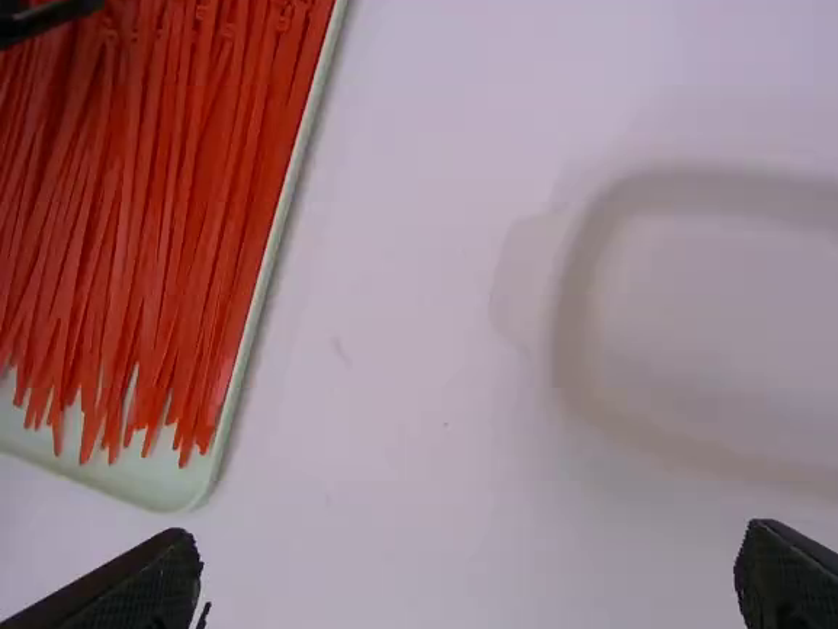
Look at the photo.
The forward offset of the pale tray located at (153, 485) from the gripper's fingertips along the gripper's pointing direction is 19.8 cm.
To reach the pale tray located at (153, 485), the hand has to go left.
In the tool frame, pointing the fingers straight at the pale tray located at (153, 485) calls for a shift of 19.0 cm left and 15.0 cm down.
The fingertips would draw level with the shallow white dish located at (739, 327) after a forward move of 18.2 cm.
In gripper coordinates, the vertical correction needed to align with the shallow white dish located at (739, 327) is 3.8 cm down.
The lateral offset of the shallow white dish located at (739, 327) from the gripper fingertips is 13.1 cm right.
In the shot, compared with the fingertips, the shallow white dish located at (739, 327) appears higher.
